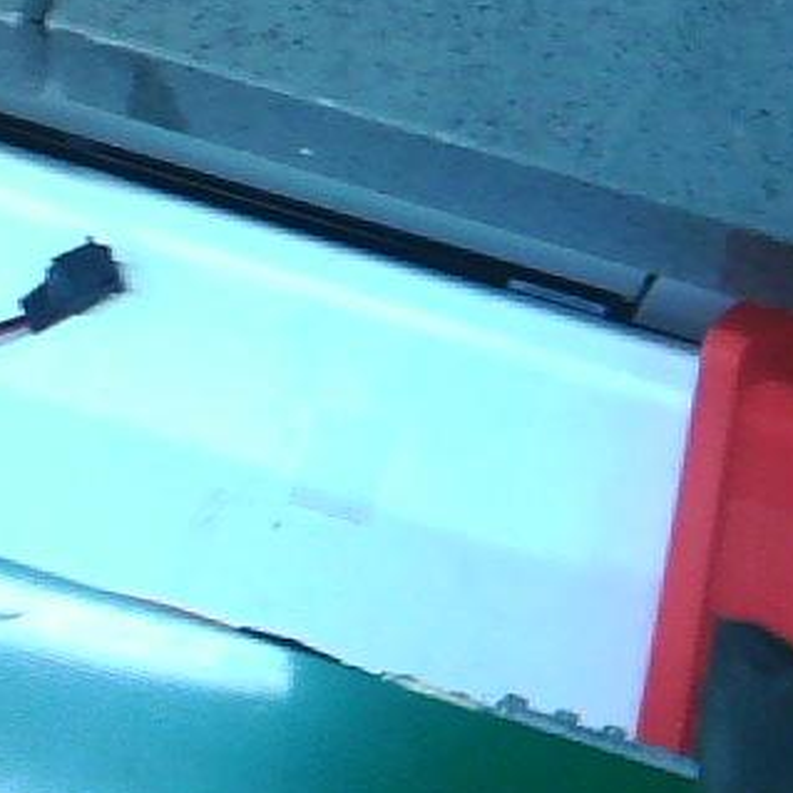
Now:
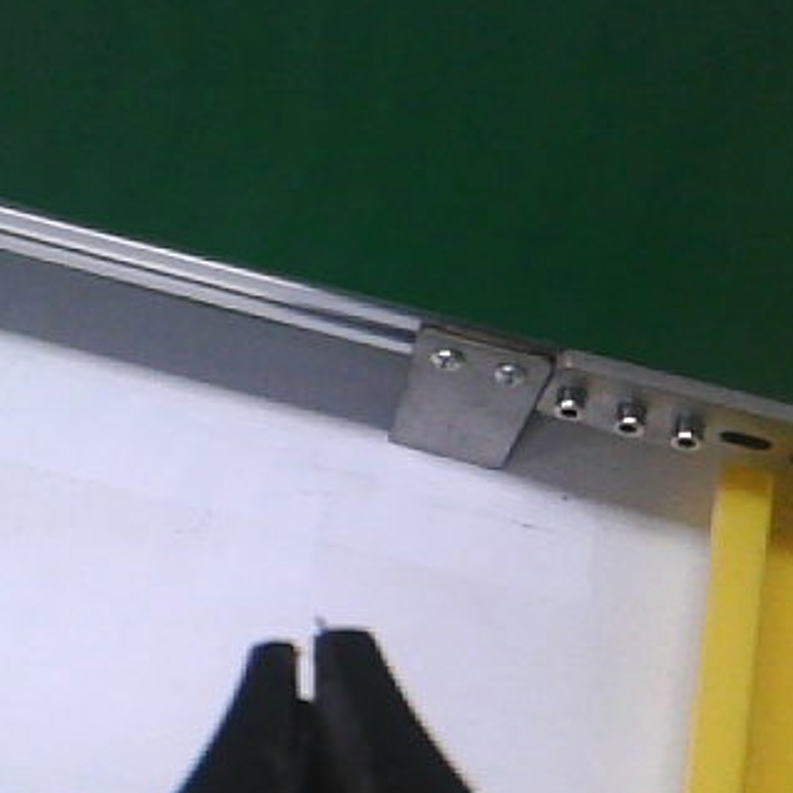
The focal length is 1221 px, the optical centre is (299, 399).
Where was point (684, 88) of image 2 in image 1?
out of view
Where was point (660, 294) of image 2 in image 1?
out of view
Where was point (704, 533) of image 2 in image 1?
out of view
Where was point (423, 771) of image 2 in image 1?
on the gripper
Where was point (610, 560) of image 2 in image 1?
out of view
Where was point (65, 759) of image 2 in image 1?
out of view
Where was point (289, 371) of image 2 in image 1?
out of view
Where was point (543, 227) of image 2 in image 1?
out of view
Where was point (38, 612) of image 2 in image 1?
out of view
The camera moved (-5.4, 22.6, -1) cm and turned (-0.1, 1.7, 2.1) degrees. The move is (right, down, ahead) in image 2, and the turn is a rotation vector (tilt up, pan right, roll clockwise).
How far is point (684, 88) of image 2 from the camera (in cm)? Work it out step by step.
Same point in image 1: out of view, so can't triangulate
Depth ≈ 32.5 cm
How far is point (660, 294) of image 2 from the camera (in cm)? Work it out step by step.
Same point in image 1: out of view, so can't triangulate
Depth ≈ 29.9 cm
